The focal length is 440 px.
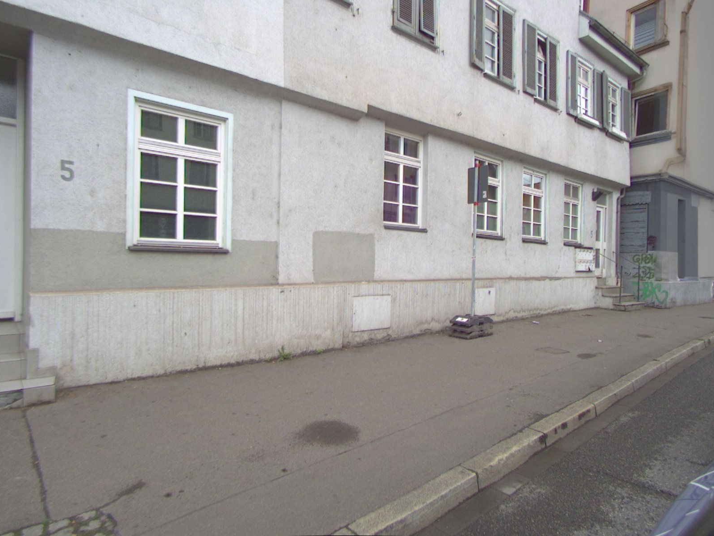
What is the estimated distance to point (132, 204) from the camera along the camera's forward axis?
4853mm

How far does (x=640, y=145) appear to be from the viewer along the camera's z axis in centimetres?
1404

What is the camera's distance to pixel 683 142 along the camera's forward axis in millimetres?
13587

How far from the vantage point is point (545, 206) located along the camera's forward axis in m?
11.1

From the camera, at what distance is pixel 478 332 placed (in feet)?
25.4

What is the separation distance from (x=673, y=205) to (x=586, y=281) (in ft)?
13.1

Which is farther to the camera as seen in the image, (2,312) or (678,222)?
(678,222)

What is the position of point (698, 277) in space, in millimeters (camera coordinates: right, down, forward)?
(10851, 292, 14316)

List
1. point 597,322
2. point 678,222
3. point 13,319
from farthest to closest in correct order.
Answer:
point 678,222 → point 597,322 → point 13,319

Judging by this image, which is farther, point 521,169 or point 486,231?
point 521,169

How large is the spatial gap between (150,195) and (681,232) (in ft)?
48.5

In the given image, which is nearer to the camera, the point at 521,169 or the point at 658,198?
the point at 521,169

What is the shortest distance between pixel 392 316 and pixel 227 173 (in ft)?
11.2

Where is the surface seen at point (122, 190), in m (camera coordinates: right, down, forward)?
(-2.56, -0.81, 4.78)

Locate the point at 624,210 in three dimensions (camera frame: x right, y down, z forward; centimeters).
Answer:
(872, -181, 1463)

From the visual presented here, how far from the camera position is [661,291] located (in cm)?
1361

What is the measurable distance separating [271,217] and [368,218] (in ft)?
5.72

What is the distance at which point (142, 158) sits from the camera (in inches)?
194

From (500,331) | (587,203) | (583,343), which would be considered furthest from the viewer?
(587,203)

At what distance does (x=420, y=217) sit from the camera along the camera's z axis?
8.06 m

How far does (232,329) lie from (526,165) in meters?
7.99

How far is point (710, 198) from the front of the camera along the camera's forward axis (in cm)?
1439

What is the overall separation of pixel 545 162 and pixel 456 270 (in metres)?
4.12
